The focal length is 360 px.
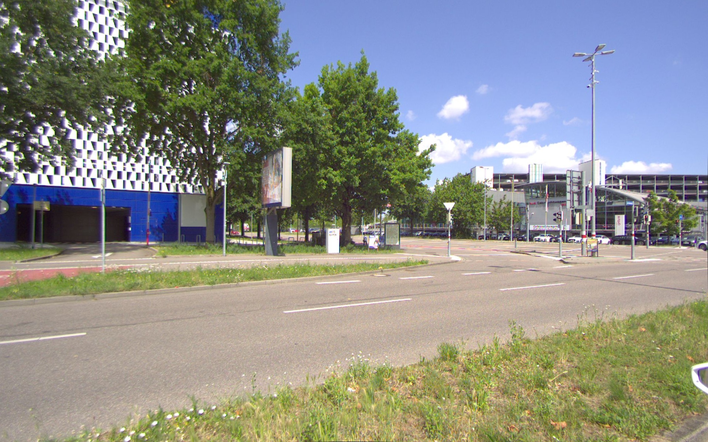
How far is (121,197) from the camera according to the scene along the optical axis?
32.5 meters

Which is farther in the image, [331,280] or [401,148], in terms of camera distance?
[401,148]

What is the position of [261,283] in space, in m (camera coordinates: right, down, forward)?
(-2.68, 1.61, 10.18)

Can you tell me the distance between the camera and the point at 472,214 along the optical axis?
6904 cm

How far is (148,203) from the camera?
3366cm

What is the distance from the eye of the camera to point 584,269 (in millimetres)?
14691

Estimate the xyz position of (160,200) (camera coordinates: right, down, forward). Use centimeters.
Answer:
(-1846, -214, 3423)

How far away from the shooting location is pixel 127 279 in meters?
9.42

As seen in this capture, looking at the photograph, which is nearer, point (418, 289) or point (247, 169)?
point (418, 289)

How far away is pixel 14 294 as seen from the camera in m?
7.61

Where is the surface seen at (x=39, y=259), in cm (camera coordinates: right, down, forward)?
(-1306, 140, 1493)

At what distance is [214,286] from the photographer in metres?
9.60

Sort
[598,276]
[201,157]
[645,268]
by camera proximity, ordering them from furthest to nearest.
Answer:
[201,157]
[645,268]
[598,276]

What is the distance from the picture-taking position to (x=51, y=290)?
8.13 metres

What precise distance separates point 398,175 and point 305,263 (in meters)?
15.3

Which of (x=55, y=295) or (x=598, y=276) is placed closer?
(x=55, y=295)

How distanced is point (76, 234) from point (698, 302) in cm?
4656

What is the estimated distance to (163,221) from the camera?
34.4 metres

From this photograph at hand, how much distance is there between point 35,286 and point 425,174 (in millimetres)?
27004

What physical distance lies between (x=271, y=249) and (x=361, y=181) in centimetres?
1556

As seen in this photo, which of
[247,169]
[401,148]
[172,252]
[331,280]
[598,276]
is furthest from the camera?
[401,148]

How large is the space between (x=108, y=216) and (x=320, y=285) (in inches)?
1548

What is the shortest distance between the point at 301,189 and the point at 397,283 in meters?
18.2
